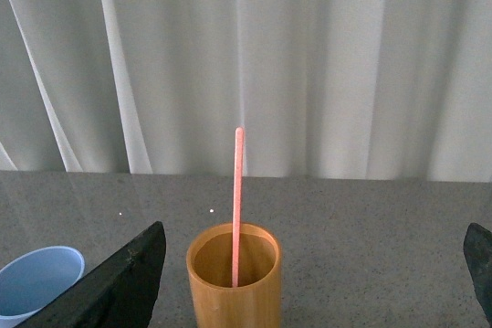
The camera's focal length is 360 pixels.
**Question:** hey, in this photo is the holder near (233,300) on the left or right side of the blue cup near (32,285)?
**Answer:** Right

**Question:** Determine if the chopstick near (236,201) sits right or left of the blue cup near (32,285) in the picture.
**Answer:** Right

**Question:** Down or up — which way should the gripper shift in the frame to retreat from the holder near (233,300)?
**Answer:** Up

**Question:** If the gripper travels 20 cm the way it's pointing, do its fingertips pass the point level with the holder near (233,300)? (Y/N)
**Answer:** Y

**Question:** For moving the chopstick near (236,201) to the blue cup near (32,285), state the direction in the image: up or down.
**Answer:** Down

